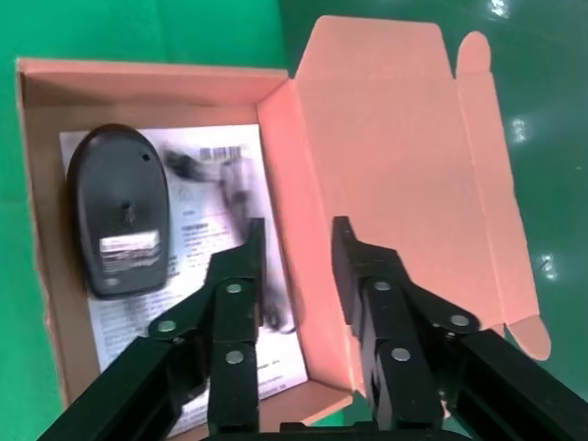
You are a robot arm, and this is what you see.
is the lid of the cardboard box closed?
no, the lid is open and folded out to the right.

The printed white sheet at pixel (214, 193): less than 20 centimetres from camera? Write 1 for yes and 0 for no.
0

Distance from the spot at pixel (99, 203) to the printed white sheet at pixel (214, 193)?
8.7 centimetres

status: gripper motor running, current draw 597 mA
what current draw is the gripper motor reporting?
the gripper motor is reporting 597 mA.

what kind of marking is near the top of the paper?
a black barcode

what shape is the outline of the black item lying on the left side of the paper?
oval

